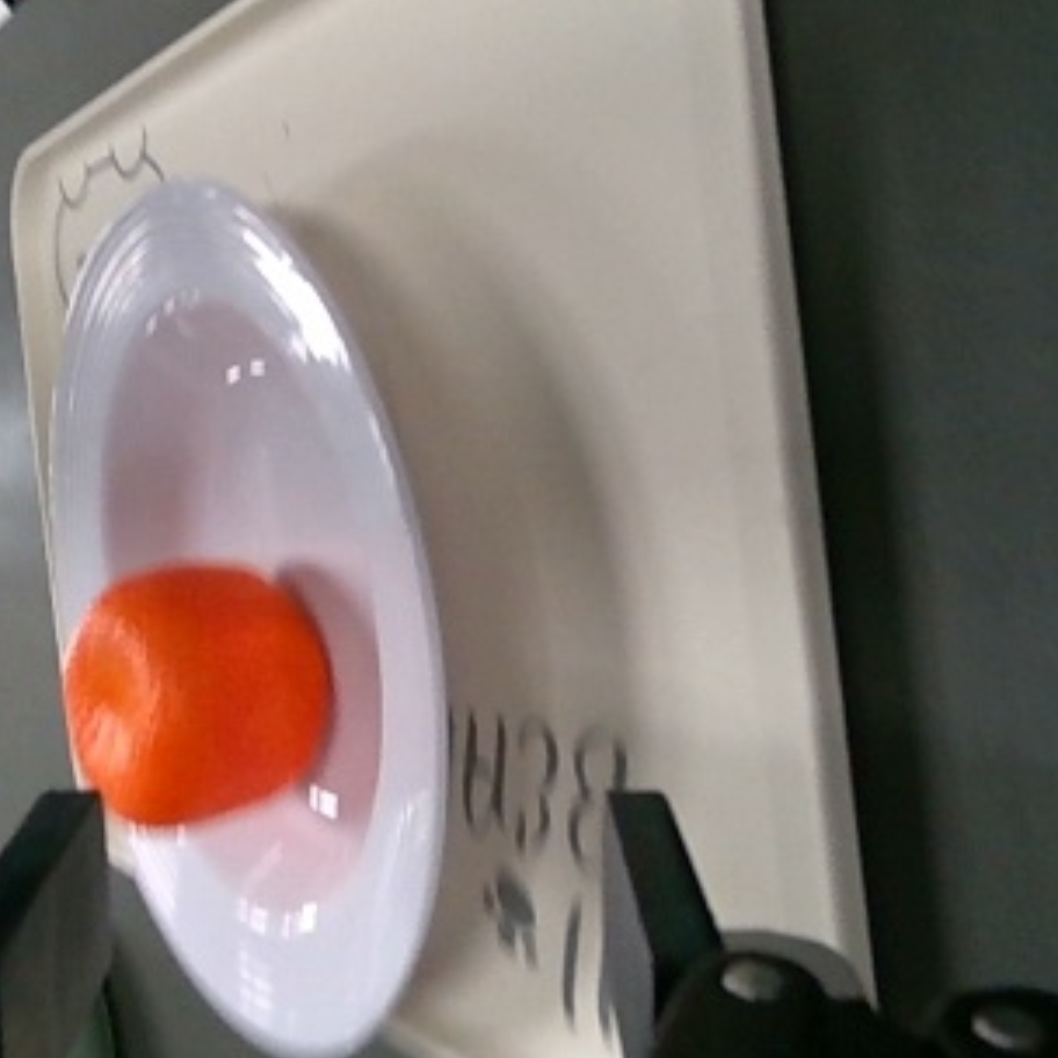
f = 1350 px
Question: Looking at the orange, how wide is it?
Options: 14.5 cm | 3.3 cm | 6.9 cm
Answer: 6.9 cm

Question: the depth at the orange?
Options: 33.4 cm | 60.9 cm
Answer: 33.4 cm

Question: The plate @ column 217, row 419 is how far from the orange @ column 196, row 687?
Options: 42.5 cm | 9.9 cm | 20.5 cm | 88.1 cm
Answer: 9.9 cm

